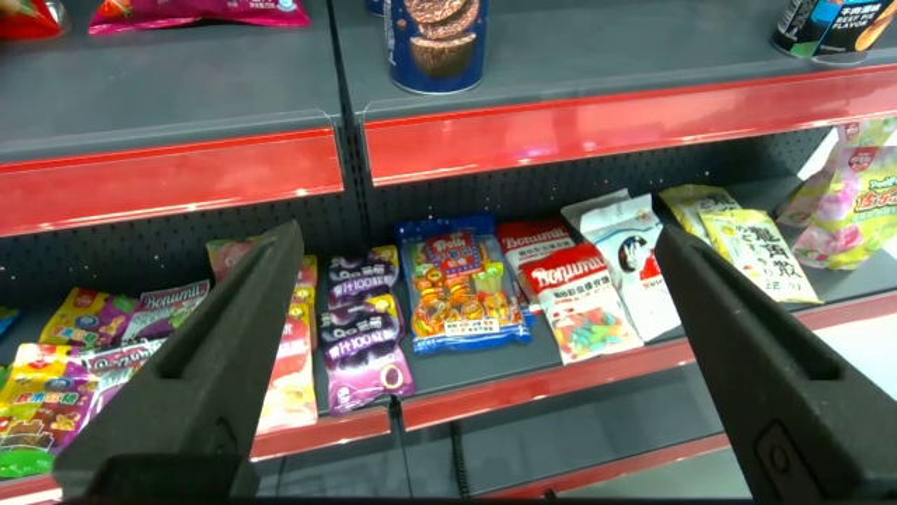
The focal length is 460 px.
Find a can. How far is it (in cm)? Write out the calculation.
Position in the image: (435, 27)
Edges: (387, 46), (484, 46)
Size in the image = 484 - 387 = 97 px
Actual size: about 6.2 cm
Distance = focal length * actual size / size in the image = 460 * 6.2 / 97 = 29.4 cm
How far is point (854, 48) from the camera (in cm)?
33.9
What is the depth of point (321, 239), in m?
0.749
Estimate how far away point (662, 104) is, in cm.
31.5
